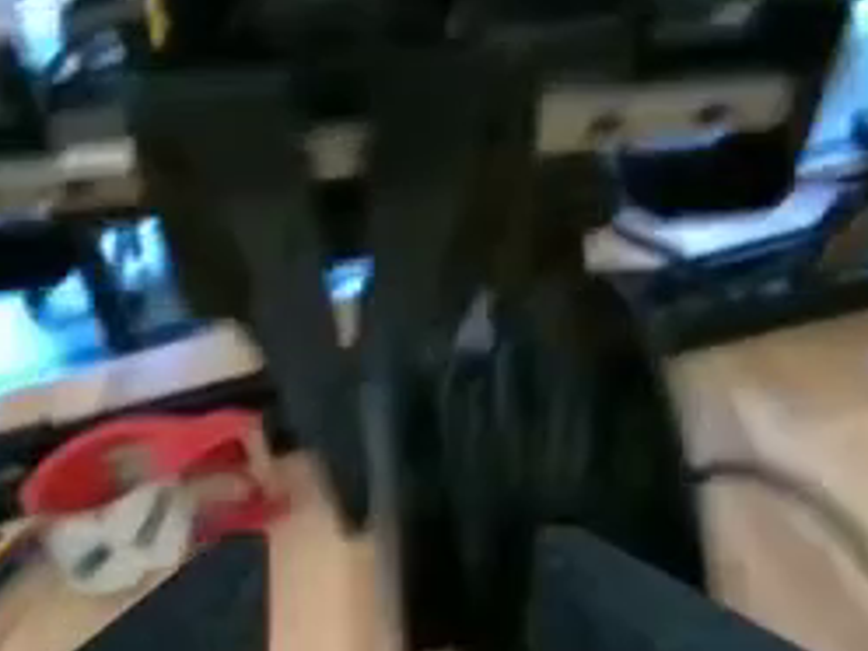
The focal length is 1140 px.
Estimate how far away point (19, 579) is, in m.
0.638
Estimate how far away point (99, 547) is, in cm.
58.3
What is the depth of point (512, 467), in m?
0.133
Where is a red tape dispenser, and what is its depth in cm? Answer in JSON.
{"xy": [159, 481], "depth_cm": 58.6}
